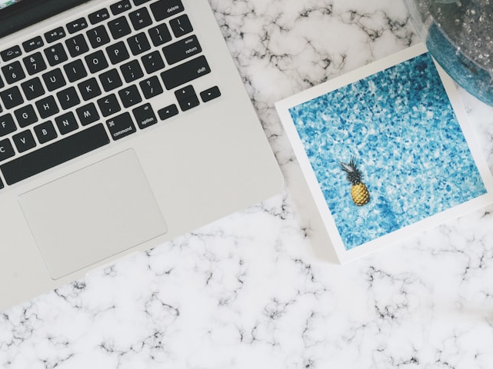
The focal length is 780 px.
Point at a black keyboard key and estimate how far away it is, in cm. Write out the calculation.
Location: (54, 154)
Edge pixels: (3, 175), (106, 132)
Size in the image = √((106 − 3)² + (175 − 132)²) = 112 px
Physical size ≈ 9.1 cm
Depth = focal length × physical size ÷ size in the image = 780 × 9.1 ÷ 112 = 63.4 cm
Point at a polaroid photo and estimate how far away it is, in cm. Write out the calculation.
Location: (387, 152)
Edge pixels: (294, 95), (476, 209)
Size in the image = √((476 − 294)² + (209 − 95)²) = 215 px
Physical size ≈ 18.2 cm
Depth = focal length × physical size ÷ size in the image = 780 × 18.2 ÷ 215 = 66.0 cm
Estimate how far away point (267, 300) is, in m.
0.673
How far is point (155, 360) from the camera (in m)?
0.676
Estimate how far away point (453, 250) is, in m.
0.673
